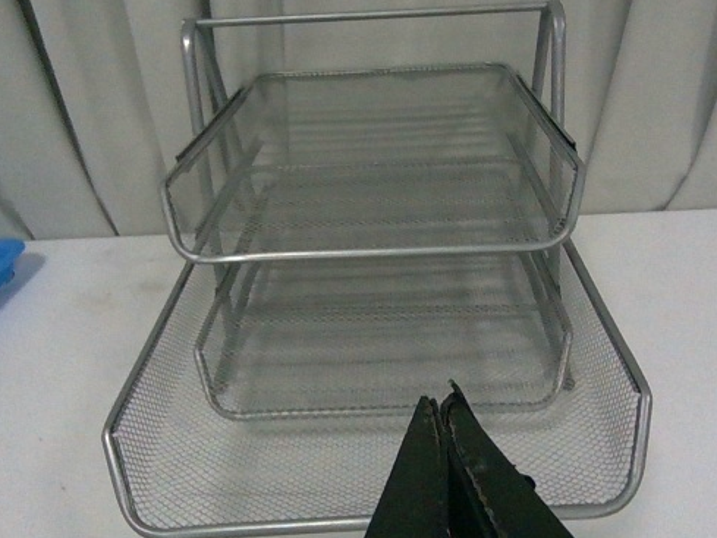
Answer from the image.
The spot at pixel x=527, y=332 sits 51.7 cm from the camera.
The spot at pixel x=132, y=516 is at a depth of 25.7 cm.
The real-world distance between the spot at pixel x=132, y=516 and the spot at pixel x=74, y=301 is approximately 40.6 cm.
In this image, the depth of the spot at pixel x=249, y=334 is roughly 53.6 cm.
